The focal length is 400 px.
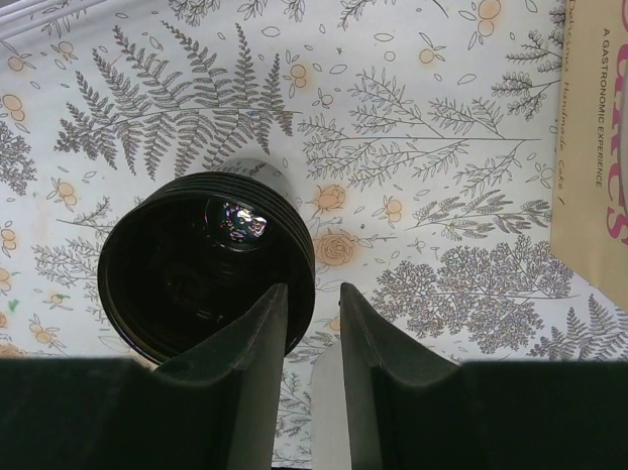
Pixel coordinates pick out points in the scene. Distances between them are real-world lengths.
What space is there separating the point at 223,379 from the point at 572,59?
0.264 meters

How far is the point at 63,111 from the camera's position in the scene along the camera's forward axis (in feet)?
0.829

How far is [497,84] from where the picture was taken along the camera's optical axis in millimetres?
247

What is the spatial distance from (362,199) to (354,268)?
55 mm

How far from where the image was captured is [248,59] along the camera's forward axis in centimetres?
24.1

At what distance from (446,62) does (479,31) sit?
24mm

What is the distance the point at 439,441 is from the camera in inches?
1.61

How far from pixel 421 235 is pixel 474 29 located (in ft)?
0.441

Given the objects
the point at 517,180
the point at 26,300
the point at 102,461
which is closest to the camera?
the point at 102,461

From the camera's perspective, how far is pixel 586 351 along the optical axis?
1.083 feet

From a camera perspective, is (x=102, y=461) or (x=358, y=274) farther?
(x=358, y=274)

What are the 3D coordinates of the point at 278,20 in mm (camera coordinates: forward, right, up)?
(233, -21, 126)

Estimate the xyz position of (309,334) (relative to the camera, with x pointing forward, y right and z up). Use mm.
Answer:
(322, -4, -81)

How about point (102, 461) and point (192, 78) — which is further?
point (192, 78)

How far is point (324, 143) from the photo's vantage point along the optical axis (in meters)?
0.261

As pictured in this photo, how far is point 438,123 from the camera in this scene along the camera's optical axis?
25.6 centimetres

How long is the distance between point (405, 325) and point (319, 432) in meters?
0.105

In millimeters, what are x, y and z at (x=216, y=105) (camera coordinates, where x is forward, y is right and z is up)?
(252, -62, 82)

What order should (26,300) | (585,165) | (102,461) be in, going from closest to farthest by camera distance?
(102,461) < (585,165) < (26,300)

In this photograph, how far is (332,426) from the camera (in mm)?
262

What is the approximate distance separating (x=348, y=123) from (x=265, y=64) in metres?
0.063

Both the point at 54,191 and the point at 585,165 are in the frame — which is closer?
the point at 585,165

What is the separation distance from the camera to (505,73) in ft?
0.802
